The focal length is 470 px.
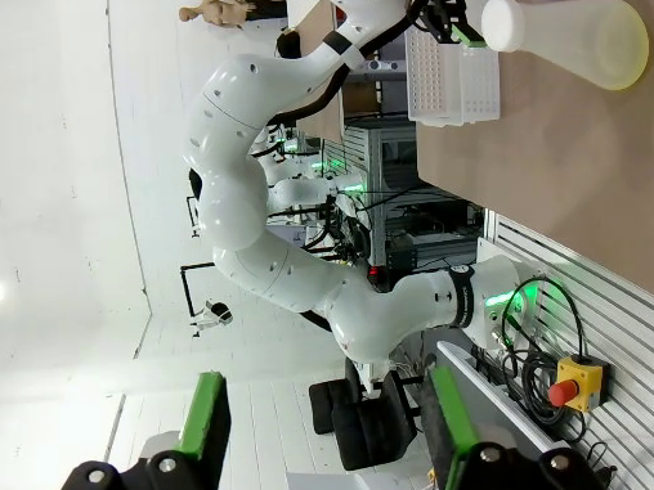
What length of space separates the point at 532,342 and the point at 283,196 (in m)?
1.352

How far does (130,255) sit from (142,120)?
4.778ft

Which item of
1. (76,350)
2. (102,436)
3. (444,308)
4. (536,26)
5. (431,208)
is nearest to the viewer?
(536,26)

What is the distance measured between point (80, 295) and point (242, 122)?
4.926m

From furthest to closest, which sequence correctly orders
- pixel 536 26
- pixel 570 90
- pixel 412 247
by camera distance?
pixel 412 247
pixel 570 90
pixel 536 26

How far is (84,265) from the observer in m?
4.631

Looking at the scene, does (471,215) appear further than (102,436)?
No

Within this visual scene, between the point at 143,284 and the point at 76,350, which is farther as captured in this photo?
the point at 143,284

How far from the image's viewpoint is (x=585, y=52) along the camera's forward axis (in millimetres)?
365

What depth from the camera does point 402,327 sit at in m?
0.818

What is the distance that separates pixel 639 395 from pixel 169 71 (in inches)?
188.31

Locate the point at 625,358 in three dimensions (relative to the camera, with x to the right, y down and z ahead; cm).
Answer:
(46.6, 17.0, 60.8)

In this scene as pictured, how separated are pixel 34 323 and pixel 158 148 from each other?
2.505m

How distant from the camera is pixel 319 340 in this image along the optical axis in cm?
443.1

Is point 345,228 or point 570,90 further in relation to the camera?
point 345,228

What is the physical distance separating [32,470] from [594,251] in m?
3.560

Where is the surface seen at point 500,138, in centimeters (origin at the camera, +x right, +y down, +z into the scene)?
(27.2, -16.9, 68.7)

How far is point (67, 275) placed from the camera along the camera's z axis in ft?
15.094

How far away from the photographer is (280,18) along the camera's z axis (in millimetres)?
4491

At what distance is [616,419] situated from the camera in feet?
2.039

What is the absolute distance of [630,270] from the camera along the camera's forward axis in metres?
0.445

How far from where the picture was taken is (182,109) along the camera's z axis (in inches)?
178.17

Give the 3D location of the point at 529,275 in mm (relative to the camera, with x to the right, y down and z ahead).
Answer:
(400, 58, 861)
